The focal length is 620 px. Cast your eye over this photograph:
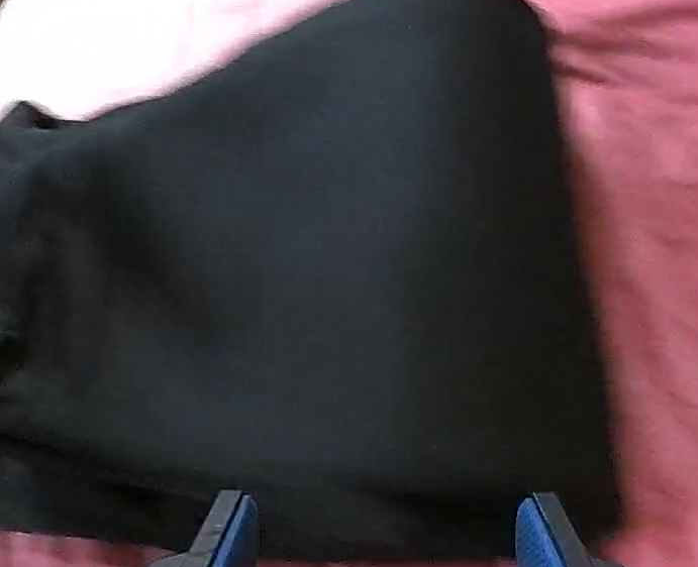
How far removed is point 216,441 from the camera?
5.93 inches

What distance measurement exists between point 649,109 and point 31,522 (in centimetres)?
25.7

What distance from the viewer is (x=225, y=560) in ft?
0.293

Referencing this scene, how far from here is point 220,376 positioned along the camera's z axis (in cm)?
15.9

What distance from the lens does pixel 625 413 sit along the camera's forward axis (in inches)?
5.55

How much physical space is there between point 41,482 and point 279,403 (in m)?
0.111

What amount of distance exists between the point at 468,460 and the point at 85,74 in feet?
1.150

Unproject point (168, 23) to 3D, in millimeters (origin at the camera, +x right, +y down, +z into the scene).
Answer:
(-111, -160, 348)

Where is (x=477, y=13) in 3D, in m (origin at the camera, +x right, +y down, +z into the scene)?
(0.038, -0.083, 0.175)

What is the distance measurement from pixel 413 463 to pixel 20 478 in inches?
6.12

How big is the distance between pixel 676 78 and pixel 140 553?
0.781 feet

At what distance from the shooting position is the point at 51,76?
391 mm

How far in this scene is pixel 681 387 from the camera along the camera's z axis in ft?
0.454

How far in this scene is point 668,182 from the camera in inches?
6.76

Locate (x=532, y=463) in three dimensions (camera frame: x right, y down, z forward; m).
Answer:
(0.040, 0.039, 0.129)

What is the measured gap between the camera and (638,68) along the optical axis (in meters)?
0.197

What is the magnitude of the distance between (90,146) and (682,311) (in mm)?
209

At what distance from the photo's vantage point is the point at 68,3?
48.8cm
